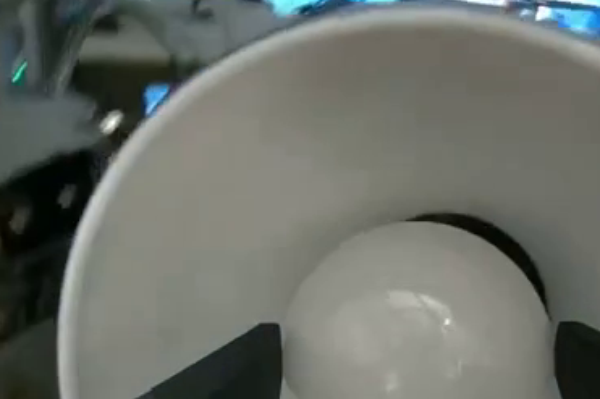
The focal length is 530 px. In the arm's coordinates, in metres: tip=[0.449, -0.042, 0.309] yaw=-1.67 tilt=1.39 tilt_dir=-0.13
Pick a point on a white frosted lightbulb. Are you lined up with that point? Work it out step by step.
White frosted lightbulb: pixel (411, 343)
Going straight down, the gripper lands at: (423, 345)
Offset right in the picture ~ -0.003 m
Offset up in the picture ~ -0.004 m
Picture right, in the arm's axes = (cos(yaw), sin(yaw)) = (cos(-1.67), sin(-1.67)) = (-0.099, -0.995)
Picture up, in the arm's axes = (-sin(yaw), cos(yaw)) = (0.995, -0.099)
Move = offset right * picture right + offset up * picture up = -0.003 * (-0.099, -0.995) + (-0.004) * (0.995, -0.099) = (-0.004, 0.003) m
Goal = tip + move = (0.449, -0.042) + (-0.004, 0.003) = (0.445, -0.039) m
Length of the move = sqrt((-0.004)**2 + 0.003**2) = 0.005 m
Lined up (within 0.02 m)? 0.005 < 0.02, so yes
